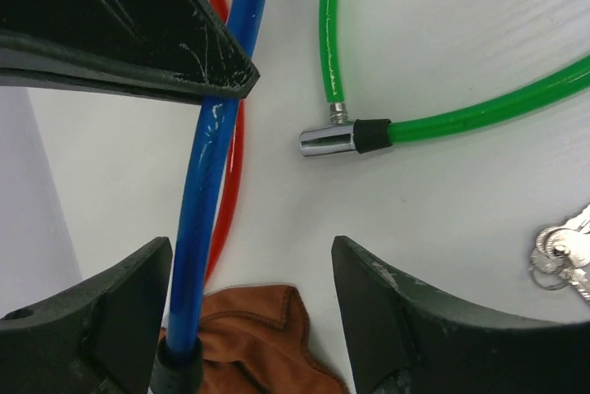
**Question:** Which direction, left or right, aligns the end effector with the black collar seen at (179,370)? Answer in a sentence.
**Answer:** With the gripper as reference, the black collar seen at (179,370) sits to the left.

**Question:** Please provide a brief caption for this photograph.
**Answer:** A black gripper is positioned around a blue cable above a pale surface, with red and green cables and a brown cloth nearby.

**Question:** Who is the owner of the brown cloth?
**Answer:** The photograph does not indicate this.

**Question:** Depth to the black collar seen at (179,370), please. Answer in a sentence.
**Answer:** The camera sees the black collar seen at (179,370) at a depth of 13.7 centimetres.

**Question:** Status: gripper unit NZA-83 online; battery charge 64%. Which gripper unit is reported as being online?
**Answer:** NZA-83

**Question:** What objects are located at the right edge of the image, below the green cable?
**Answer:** Keys on a ring

